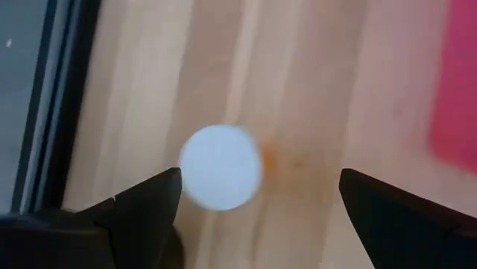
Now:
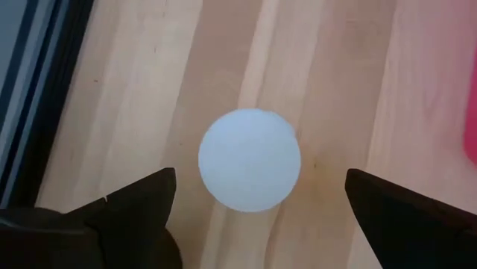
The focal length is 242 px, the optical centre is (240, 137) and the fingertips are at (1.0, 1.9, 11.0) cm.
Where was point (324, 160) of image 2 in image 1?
[304, 159]
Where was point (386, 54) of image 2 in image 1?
[357, 57]
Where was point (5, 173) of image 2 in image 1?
[38, 174]
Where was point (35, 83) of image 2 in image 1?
[56, 87]
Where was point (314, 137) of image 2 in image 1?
[293, 137]
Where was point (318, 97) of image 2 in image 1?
[296, 101]
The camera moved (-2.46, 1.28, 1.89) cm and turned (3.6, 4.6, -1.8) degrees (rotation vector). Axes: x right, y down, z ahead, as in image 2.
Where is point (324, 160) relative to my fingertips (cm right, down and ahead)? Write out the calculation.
In image 1: (304, 159)
Lens distortion: small
Without the rotation = (304, 159) rotated by (-3.6, -4.6, 1.8) degrees = (283, 176)
Disparity in x = 283 - 324 = -41 px
Pixels from centre = 283 - 240 = 43 px
Depth = (focal length × move right - pixels from centre × move ahead) / disparity = (242 × (-2.46) - 43 × 1.89) / (-41) = (-595.32 - 81.27) / (-41) = -676.59 / (-41) = 16.5 cm
Right of the camera = (x - centre x) × depth / focal length = (324 - 240) × 16.5 / 242 = 5.7 cm
Down from the camera = (y - centre y) × depth / focal length = (160 - 137) × 16.5 / 242 = 1.6 cm
Offset = (right, down, depth) - fingertips = (5.7, 1.6, 16.5) - (1.0, 1.9, 11.0) = (4.7, -0.3, 5.5) cm
Would closing now pinch that exact spot? no
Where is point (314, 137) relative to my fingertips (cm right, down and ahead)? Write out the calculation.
In image 1: (293, 137)
Lens distortion: small
Without the rotation = (293, 137) rotated by (-3.6, -4.6, 1.8) degrees = (273, 153)
Disparity in x = 273 - 314 = -41 px
Pixels from centre = 273 - 240 = 33 px
Depth = (focal length × move right - pixels from centre × move ahead) / disparity = (242 × (-2.46) - 33 × 1.89) / (-41) = (-595.32 - 62.37) / (-41) = -657.69 / (-41) = 16.0 cm
Right of the camera = (x - centre x) × depth / focal length = (314 - 240) × 16.0 / 242 = 4.9 cm
Down from the camera = (y - centre y) × depth / focal length = (137 - 137) × 16.0 / 242 = 0.0 cm
Offset = (right, down, depth) - fingertips = (4.9, 0.0, 16.0) - (1.0, 1.9, 11.0) = (3.9, -1.9, 5.0) cm
Would closing now pinch that exact spot? no
